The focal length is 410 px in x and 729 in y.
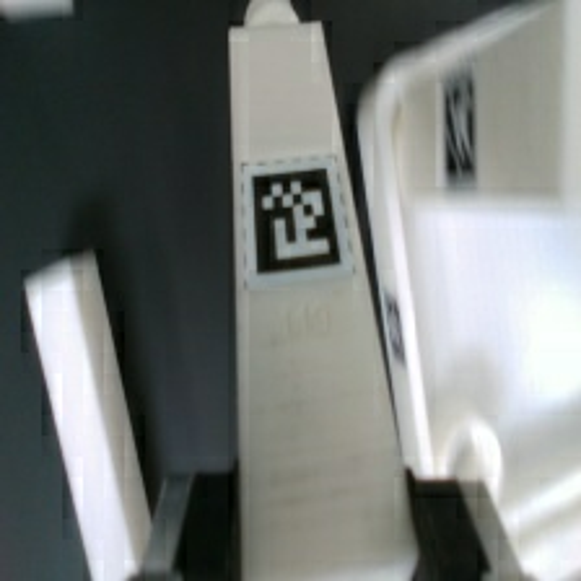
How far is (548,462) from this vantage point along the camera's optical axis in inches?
9.38

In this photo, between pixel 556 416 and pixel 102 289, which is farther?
pixel 556 416

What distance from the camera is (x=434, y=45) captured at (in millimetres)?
220

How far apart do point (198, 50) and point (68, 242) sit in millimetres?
86

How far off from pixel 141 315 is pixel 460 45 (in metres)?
0.188

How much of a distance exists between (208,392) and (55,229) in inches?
3.53

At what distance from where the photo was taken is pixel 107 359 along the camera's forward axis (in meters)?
0.204

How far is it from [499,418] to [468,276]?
0.167 feet

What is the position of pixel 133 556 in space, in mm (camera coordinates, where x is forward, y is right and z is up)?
(197, -77, -73)

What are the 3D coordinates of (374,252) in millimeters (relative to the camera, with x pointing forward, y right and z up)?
(223, 44, 10)

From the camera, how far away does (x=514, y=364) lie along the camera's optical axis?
0.235 m

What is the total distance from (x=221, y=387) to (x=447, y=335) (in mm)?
126

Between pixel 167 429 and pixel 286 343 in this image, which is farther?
pixel 167 429

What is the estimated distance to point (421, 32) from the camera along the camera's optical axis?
21.8 centimetres

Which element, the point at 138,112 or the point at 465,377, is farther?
the point at 465,377

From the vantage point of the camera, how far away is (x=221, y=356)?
0.725 ft

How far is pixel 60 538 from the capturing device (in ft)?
0.720

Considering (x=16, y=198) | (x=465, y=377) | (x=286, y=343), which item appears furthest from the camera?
(x=465, y=377)

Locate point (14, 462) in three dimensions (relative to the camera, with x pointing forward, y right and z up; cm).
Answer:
(21.4, -14.6, -5.2)

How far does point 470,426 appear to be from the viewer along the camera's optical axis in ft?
0.765

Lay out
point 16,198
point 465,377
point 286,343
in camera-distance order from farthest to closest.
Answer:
point 465,377 → point 16,198 → point 286,343

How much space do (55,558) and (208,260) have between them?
122 millimetres

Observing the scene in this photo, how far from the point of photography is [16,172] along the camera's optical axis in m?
0.204
